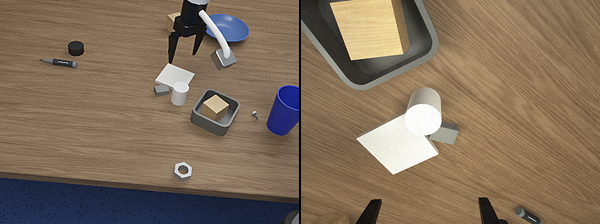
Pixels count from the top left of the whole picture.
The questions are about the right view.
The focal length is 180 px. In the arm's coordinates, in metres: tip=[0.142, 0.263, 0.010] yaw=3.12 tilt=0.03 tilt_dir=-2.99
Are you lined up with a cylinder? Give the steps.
Cylinder: at (424, 112)
Going straight down, the gripper lands at: (433, 124)
Offset right in the picture ≈ -0.010 m
Offset up in the picture ≈ 0.018 m
Picture right, in the arm's axes = (cos(yaw), sin(yaw)) = (cos(3.12), sin(3.12)) = (-1.000, 0.022)
Picture up, in the arm's axes = (-sin(yaw), cos(yaw)) = (-0.022, -1.000)
Move = offset right * picture right + offset up * picture up = -0.010 * (-1.000, 0.022) + 0.018 * (-0.022, -1.000) = (0.010, -0.018) m
New position = tip + move = (0.142, 0.263) + (0.010, -0.018) = (0.152, 0.245) m
Length of the move = sqrt(0.010^2 + (-0.018)^2) = 0.021 m
Lined up (within 0.02 m)? 0.021 >= 0.02, so no
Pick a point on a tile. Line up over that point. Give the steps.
Tile: at (397, 145)
Going straight down, the gripper lands at: (433, 124)
Offset right in the picture ≈ -0.059 m
Offset up in the picture ≈ -0.063 m
Picture right, in the arm's axes = (cos(yaw), sin(yaw)) = (cos(3.12), sin(3.12)) = (-1.000, 0.022)
Picture up, in the arm's axes = (-sin(yaw), cos(yaw)) = (-0.022, -1.000)
Move = offset right * picture right + offset up * picture up = -0.059 * (-1.000, 0.022) + (-0.063) * (-0.022, -1.000) = (0.060, 0.062) m
New position = tip + move = (0.142, 0.263) + (0.060, 0.062) = (0.202, 0.325) m
Length of the move = sqrt(0.060^2 + 0.062^2) = 0.086 m
Lined up before moving (within 0.02 m)? 0.086 >= 0.02, so no
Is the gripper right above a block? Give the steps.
Block: at (445, 133)
Going straight down, the gripper lands at: (433, 124)
Offset right in the picture ≈ 0.016 m
Offset up in the picture ≈ -0.038 m
Picture right, in the arm's axes = (cos(yaw), sin(yaw)) = (cos(3.12), sin(3.12)) = (-1.000, 0.022)
Picture up, in the arm's axes = (-sin(yaw), cos(yaw)) = (-0.022, -1.000)
Move = offset right * picture right + offset up * picture up = 0.016 * (-1.000, 0.022) + (-0.038) * (-0.022, -1.000) = (-0.015, 0.038) m
New position = tip + move = (0.142, 0.263) + (-0.015, 0.038) = (0.127, 0.301) m
Length of the move = sqrt((-0.015)^2 + 0.038^2) = 0.041 m
Lined up (within 0.02 m)? 0.041 >= 0.02, so no
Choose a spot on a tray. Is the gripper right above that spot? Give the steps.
Tray: at (370, 68)
Going straight down, the gripper lands at: (433, 124)
Offset right in the picture ≈ -0.078 m
Offset up in the picture ≈ 0.054 m
Picture right, in the arm's axes = (cos(yaw), sin(yaw)) = (cos(3.12), sin(3.12)) = (-1.000, 0.022)
Picture up, in the arm's axes = (-sin(yaw), cos(yaw)) = (-0.022, -1.000)
Move = offset right * picture right + offset up * picture up = -0.078 * (-1.000, 0.022) + 0.054 * (-0.022, -1.000) = (0.077, -0.056) m
New position = tip + move = (0.142, 0.263) + (0.077, -0.056) = (0.219, 0.207) m
Length of the move = sqrt(0.077^2 + (-0.056)^2) = 0.095 m
Lined up (within 0.02 m)? 0.095 >= 0.02, so no
